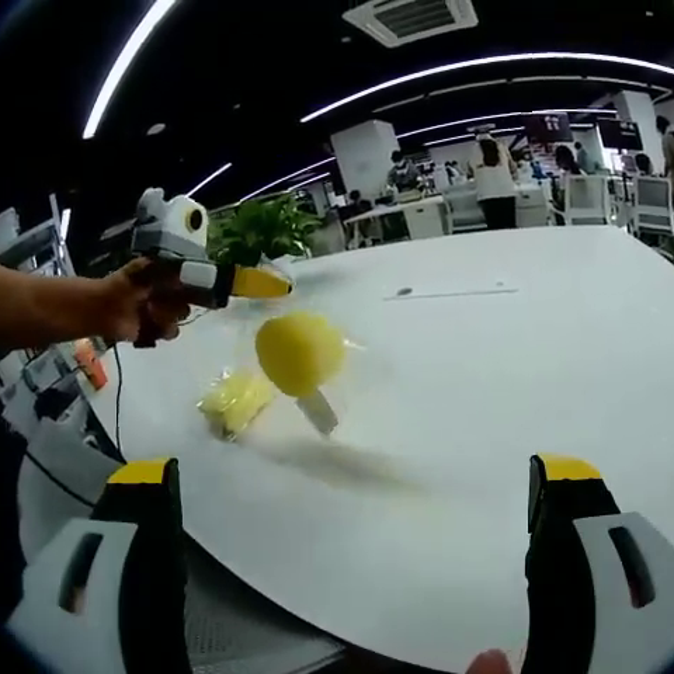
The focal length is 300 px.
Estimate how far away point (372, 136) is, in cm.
487.1
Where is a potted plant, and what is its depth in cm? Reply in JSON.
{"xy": [270, 228], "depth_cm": 80.4}
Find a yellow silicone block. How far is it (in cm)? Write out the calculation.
Position in the image: (301, 350)
Endpoints: (271, 319), (327, 380)
Size in pixels = √((327 - 271)² + (380 - 319)²) = 83 px
Actual size ≈ 7.4 cm
Depth = focal length × actual size / size in pixels = 300 × 7.4 / 83 = 26.7 cm
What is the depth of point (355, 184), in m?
5.41
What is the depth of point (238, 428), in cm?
36.5
